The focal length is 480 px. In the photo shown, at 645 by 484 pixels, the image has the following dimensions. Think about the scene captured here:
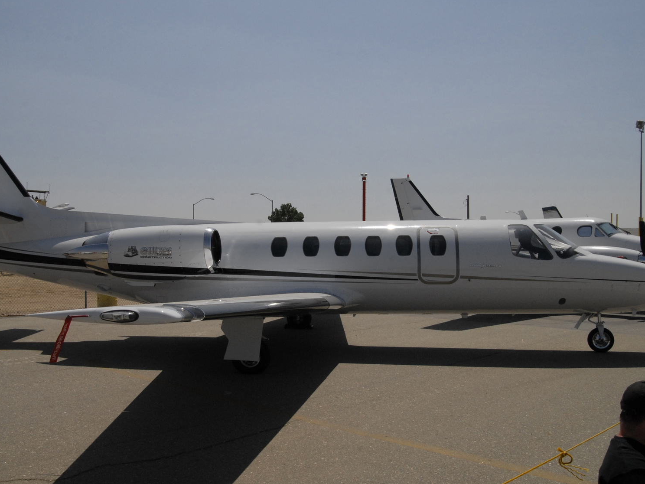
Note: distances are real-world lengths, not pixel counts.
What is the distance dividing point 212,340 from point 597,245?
1305 centimetres

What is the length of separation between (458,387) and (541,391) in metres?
1.13

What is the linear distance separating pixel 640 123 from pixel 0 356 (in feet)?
147

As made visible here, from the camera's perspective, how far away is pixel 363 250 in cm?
975

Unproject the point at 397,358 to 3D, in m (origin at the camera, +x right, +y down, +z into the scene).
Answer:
(1.41, 2.21, 9.13)

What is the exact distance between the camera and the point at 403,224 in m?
10.1

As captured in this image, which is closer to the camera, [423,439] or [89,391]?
[423,439]

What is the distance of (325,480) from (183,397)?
3.25 metres

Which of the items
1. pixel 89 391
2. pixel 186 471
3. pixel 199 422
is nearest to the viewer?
pixel 186 471

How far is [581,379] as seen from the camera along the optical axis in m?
7.55

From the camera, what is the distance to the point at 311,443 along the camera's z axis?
5215 mm

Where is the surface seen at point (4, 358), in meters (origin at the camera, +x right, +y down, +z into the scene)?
(-6.19, 2.26, 9.28)

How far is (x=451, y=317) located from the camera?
14633 millimetres

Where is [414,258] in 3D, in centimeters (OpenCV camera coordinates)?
(180, 33, 958)

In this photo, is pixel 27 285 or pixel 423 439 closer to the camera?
pixel 423 439

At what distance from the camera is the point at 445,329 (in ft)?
40.7

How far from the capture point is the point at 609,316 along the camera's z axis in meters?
15.1

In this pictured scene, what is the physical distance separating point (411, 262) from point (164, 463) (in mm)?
6118

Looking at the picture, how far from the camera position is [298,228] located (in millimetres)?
10298

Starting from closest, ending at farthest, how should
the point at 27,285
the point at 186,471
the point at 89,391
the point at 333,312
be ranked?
the point at 186,471 < the point at 89,391 < the point at 333,312 < the point at 27,285

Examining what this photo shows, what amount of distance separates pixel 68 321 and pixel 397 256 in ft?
19.8

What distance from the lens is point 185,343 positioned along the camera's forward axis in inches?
428

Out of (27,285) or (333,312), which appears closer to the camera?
(333,312)
